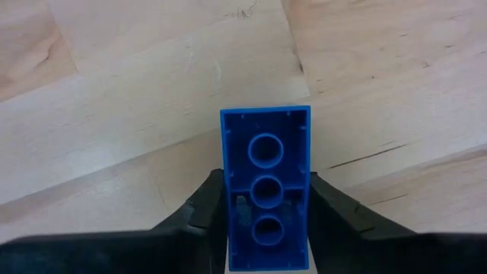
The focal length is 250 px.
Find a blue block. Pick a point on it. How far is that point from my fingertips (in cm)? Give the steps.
Where the fingertips would meet: at (268, 182), depth ≈ 11.0 cm
Blue block: at (266, 132), depth ≈ 9.4 cm
Forward = object depth − fingertip depth = 9.4 − 11.0 = -1.6 cm
Right of the fingertips ≈ -0.2 cm
Down from the fingertips ≈ -2.2 cm
Straight-line distance = √(forward² + right² + down²) = √((-1.6)² + (-0.2)² + (-2.2)²) = 2.7 cm
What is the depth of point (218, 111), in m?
0.11
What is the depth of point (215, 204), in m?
0.07
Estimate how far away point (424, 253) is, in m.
0.04
